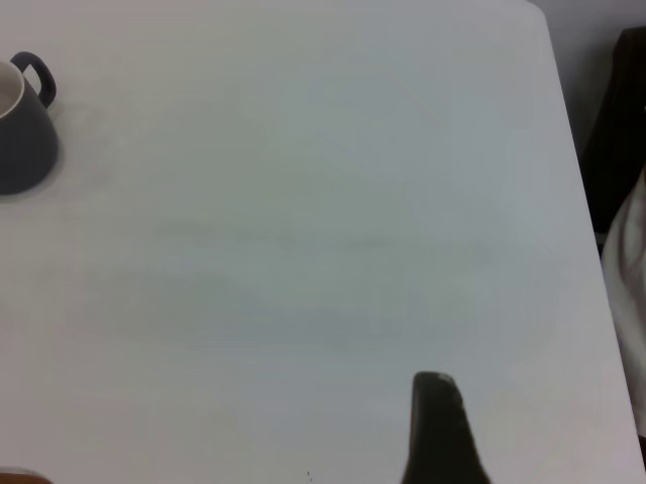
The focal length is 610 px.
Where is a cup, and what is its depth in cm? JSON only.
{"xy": [27, 135], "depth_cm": 49.3}
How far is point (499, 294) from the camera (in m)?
0.500
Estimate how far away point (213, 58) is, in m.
0.614
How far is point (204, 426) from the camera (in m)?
0.444
